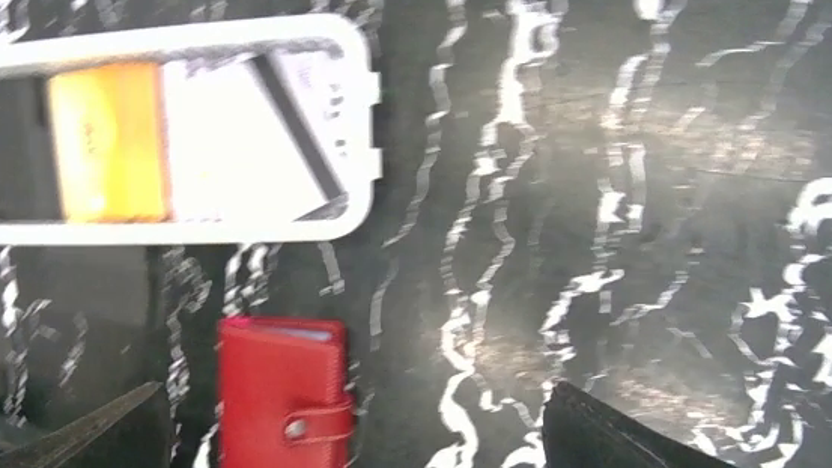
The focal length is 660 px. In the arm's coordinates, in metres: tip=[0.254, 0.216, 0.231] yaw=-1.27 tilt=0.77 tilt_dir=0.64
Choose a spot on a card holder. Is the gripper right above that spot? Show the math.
Card holder: at (285, 432)
Going straight down, the gripper lands at: (476, 286)
Offset right in the picture ≈ -0.104 m
Offset up in the picture ≈ -0.087 m
Picture right, in the arm's axes = (cos(yaw), sin(yaw)) = (cos(-1.27), sin(-1.27)) = (0.296, -0.955)
Picture up, in the arm's axes = (-sin(yaw), cos(yaw)) = (0.955, 0.296)
Move = offset right × picture right + offset up × picture up = -0.104 × (0.296, -0.955) + (-0.087) × (0.955, 0.296) = (-0.114, 0.074) m
Goal = tip + move = (0.254, 0.216) + (-0.114, 0.074) = (0.140, 0.290) m
Length of the move = √((-0.114)² + 0.074²) = 0.136 m
Lined up (within 0.02 m)? 0.136 ≥ 0.02, so no
